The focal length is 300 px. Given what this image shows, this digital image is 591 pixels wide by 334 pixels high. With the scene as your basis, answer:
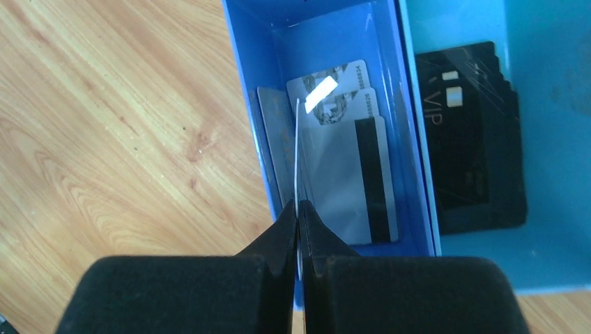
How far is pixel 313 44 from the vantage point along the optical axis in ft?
0.65

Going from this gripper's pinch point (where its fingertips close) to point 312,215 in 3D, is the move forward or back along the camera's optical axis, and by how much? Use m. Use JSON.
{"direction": "back", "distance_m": 0.029}

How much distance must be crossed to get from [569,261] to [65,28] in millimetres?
363

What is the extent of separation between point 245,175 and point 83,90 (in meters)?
0.15

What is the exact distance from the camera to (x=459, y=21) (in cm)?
18.0

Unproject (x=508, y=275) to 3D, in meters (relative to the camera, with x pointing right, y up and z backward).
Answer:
(0.103, -0.052, -0.147)

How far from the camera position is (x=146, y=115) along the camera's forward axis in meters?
0.23

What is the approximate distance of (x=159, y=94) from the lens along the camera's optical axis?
0.748ft

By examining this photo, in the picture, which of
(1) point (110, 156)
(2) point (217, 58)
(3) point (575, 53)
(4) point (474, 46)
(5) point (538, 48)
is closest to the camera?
(3) point (575, 53)

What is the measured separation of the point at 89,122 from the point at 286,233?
0.754ft

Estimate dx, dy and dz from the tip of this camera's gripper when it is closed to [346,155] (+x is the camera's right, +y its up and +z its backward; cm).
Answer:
(3.1, 2.8, -5.2)

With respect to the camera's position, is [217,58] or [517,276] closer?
[517,276]

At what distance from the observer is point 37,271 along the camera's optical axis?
0.28m

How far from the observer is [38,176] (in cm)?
26.2

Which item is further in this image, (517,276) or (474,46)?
(474,46)

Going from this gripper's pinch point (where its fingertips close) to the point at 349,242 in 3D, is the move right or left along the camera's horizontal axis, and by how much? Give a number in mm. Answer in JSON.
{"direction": "right", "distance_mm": 35}

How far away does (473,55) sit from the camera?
17.7 centimetres

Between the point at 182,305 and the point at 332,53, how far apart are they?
19.2 cm

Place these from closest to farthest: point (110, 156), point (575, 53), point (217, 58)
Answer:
point (575, 53) < point (217, 58) < point (110, 156)

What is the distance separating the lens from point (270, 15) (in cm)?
17.6

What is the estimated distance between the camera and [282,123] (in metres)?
0.18

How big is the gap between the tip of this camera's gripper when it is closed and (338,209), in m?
0.07

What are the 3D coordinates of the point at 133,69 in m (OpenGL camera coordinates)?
(-0.128, 0.077, -0.228)

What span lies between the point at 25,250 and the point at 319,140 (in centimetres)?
29.8

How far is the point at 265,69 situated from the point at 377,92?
0.239ft

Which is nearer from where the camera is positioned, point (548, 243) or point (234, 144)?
point (548, 243)

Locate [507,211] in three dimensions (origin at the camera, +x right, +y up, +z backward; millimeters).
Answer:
(131, -27, -190)
